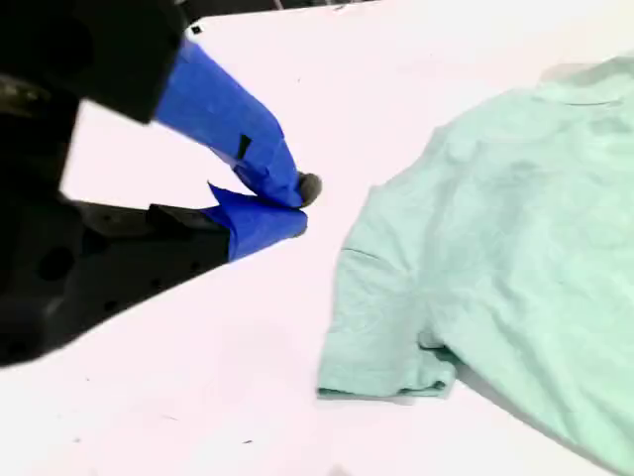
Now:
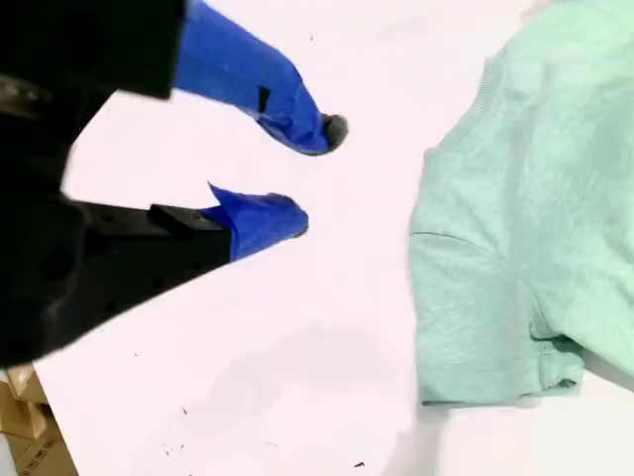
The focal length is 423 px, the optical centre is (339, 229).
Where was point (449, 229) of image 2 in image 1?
[375, 252]
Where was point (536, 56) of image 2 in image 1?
[472, 134]
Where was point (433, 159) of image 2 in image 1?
[375, 194]
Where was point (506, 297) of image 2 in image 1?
[407, 311]
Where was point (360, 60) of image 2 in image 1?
[336, 107]
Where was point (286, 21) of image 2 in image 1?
[282, 62]
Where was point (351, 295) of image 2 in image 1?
[278, 295]
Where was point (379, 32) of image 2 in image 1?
[358, 89]
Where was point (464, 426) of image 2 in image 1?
[346, 415]
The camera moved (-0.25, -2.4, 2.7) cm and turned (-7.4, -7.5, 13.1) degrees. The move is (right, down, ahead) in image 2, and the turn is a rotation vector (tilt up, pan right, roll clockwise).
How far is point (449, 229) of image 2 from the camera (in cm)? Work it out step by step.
Same point in image 1: (375, 252)
Lens distortion: small
Without the rotation = (375, 252) rotated by (7.4, 7.5, -13.1) degrees = (430, 182)
Disparity in y = 182 - 229 = -47 px
Pixels from centre = 182 - 229 = -47 px
Depth = (focal length * move down - pixels from centre * move ahead) / disparity = (423 * (-2.4) - (-47) * 2.7) / (-47) = (-1015.2 - (-126.9)) / (-47) = -888.3 / (-47) = 18.9 cm
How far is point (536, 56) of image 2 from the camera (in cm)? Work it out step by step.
Same point in image 1: (472, 134)
Lens distortion: too large to triangulate
Depth: about 20.9 cm
